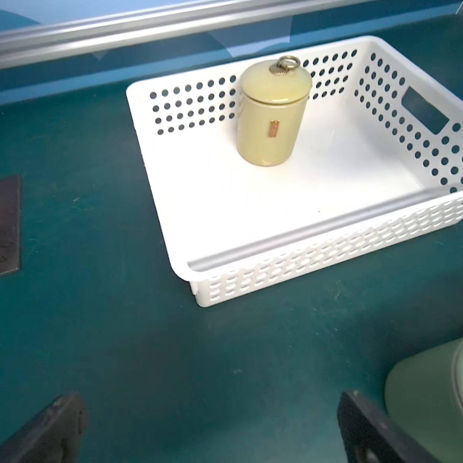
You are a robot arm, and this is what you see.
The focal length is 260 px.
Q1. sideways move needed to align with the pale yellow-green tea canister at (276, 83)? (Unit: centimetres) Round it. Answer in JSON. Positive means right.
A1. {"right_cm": 7}

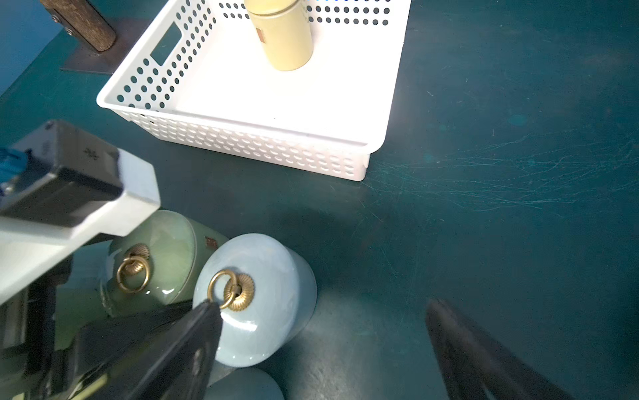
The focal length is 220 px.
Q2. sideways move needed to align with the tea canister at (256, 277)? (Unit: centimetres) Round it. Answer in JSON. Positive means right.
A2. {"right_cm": -5}

